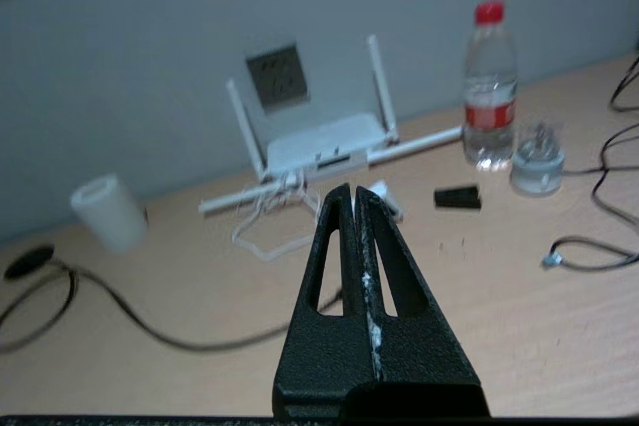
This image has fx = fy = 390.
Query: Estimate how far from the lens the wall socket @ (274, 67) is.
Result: The depth is 70.3 cm.
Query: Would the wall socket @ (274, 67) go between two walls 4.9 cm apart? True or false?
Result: False
